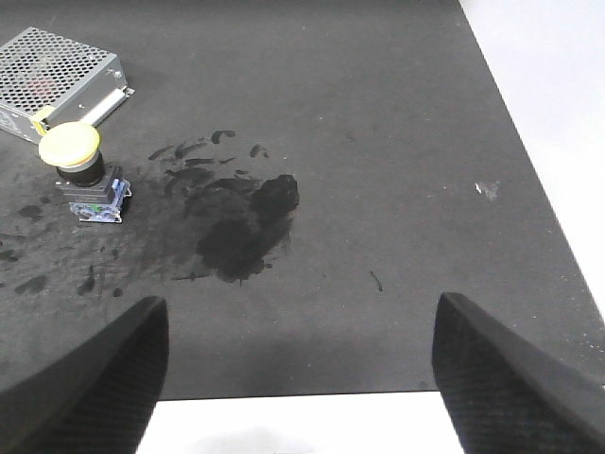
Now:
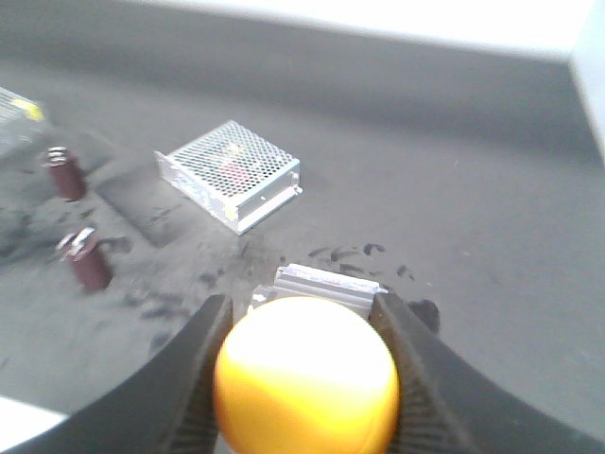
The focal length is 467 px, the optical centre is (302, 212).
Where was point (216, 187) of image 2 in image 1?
[16, 104]
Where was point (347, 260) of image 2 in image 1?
[194, 154]
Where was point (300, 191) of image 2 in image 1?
[131, 92]
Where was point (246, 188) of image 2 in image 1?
[53, 98]
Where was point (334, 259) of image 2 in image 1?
[179, 157]
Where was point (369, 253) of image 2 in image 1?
[217, 142]
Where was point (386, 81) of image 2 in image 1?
out of view
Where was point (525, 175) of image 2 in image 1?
[376, 26]
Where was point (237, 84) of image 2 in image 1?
out of view
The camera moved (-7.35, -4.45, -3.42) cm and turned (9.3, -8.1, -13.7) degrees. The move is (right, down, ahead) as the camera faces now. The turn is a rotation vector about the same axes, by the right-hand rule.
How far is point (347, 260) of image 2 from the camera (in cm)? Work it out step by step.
In image 1: (194, 154)
Lens distortion: small
With the camera's turn undone = (194, 154) rotated by (-9.3, 8.1, 13.7) degrees = (269, 214)
Shift in x = 269 - 347 = -78 px
Pixels from centre = 269 - 302 = -33 px
Depth = (focal length * move right - pixels from centre * move ahead) / shift = (467 * (-7.35) - (-33) * (-3.42)) / (-78) = (-3432.45 - 112.86) / (-78) = -3545.31 / (-78) = 45.5 cm
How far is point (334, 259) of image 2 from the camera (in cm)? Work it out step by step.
In image 1: (179, 157)
Lens distortion: small
With the camera's turn undone = (179, 157) rotated by (-9.3, 8.1, 13.7) degrees = (255, 214)
Shift in x = 255 - 334 = -79 px
Pixels from centre = 255 - 302 = -47 px
Depth = (focal length * move right - pixels from centre * move ahead) / shift = (467 * (-7.35) - (-47) * (-3.42)) / (-79) = (-3432.45 - 160.74) / (-79) = -3593.19 / (-79) = 45.5 cm
